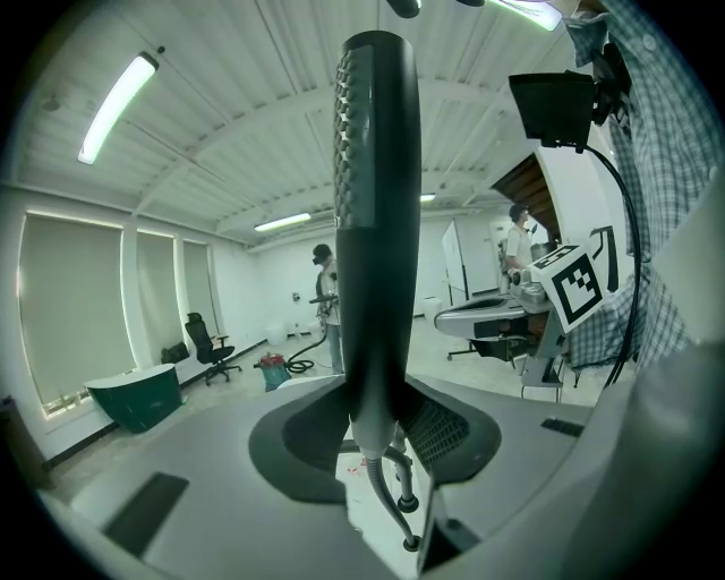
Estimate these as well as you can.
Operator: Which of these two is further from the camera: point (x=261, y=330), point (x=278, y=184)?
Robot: point (x=261, y=330)
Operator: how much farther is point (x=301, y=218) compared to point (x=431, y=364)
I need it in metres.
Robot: 1.06
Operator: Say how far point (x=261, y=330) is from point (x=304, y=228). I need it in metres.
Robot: 3.02
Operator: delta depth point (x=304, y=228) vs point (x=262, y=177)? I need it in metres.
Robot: 1.87
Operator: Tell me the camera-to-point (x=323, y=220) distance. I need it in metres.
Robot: 3.77
